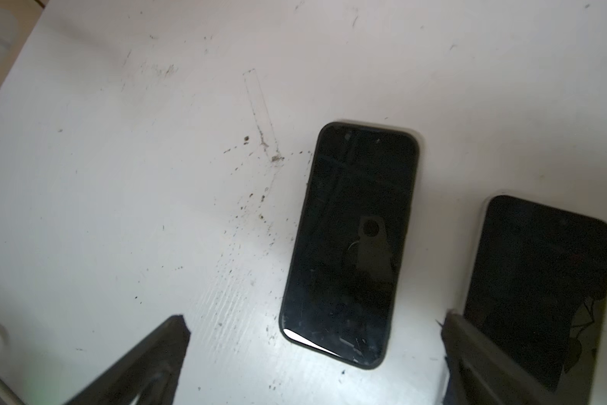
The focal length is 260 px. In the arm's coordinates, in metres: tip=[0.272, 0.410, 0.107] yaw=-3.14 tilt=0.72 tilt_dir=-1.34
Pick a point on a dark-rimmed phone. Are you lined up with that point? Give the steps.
Dark-rimmed phone: pixel (352, 242)
Where the gripper would land if lowered vertically: (336, 292)
Gap right in the picture ≈ 0.012 m
Gap up in the picture ≈ 0.032 m
Picture right, in the arm's axes = (cos(yaw), sin(yaw)) = (cos(-3.14), sin(-3.14)) = (-1.000, -0.002)
Picture up, in the arm's axes = (-sin(yaw), cos(yaw)) = (0.002, -1.000)
Move = gap right × picture right + gap up × picture up = 0.012 × (-1.000, -0.002) + 0.032 × (0.002, -1.000) = (-0.012, -0.032) m
Goal = tip + move = (0.272, 0.410) + (-0.012, -0.032) = (0.260, 0.378) m
Distance to move = √((-0.012)² + (-0.032)²) = 0.034 m
Lined up (within 0.02 m)? 0.034 ≥ 0.02, so no
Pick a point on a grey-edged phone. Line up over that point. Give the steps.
Grey-edged phone: pixel (539, 290)
Where the gripper would land if lowered vertically: (336, 292)
Gap right in the picture ≈ 0.122 m
Gap up in the picture ≈ 0.004 m
Picture right, in the arm's axes = (cos(yaw), sin(yaw)) = (cos(-3.14), sin(-3.14)) = (-1.000, -0.002)
Picture up, in the arm's axes = (-sin(yaw), cos(yaw)) = (0.002, -1.000)
Move = gap right × picture right + gap up × picture up = 0.122 × (-1.000, -0.002) + 0.004 × (0.002, -1.000) = (-0.122, -0.004) m
Goal = tip + move = (0.272, 0.410) + (-0.122, -0.004) = (0.150, 0.406) m
Distance to move = √((-0.122)² + (-0.004)²) = 0.122 m
Lined up to begin with (within 0.02 m)? 0.122 ≥ 0.02, so no
